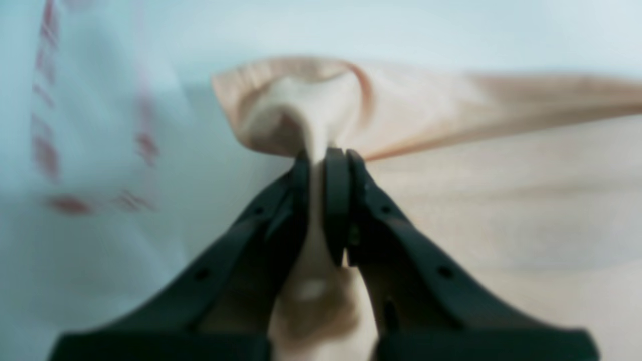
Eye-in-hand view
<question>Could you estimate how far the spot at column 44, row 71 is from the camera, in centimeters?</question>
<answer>Somewhere near 20.3 centimeters.</answer>
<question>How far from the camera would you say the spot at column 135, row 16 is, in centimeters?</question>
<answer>20.1 centimeters or so.</answer>
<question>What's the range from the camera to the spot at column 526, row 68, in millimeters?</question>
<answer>Depth: 167 millimeters.</answer>
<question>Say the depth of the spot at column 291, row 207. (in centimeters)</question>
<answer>Looks like 8.9 centimeters.</answer>
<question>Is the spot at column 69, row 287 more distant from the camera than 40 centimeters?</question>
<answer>no</answer>
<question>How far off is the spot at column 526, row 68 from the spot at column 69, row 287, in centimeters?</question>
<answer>The distance is about 32.4 centimeters.</answer>
